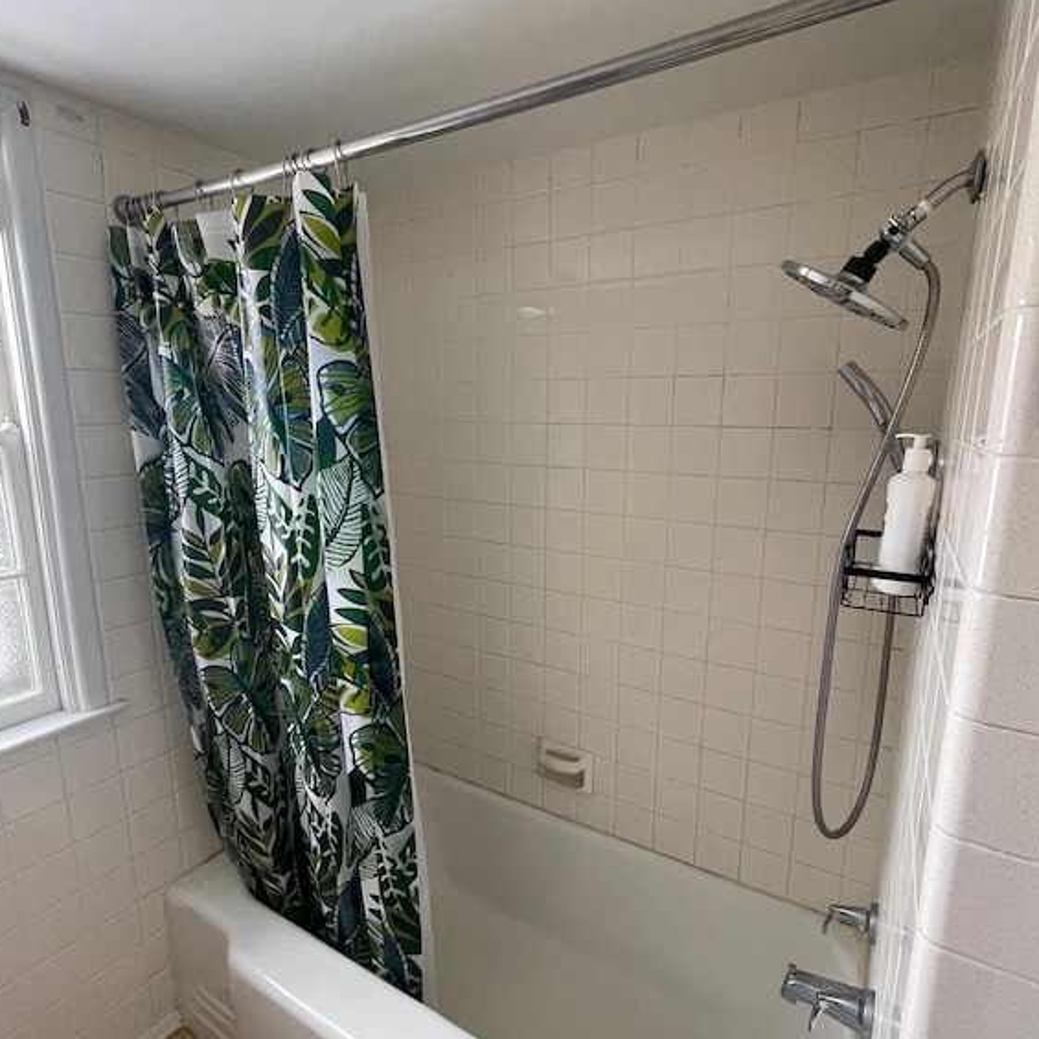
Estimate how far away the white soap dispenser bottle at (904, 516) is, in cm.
93.0
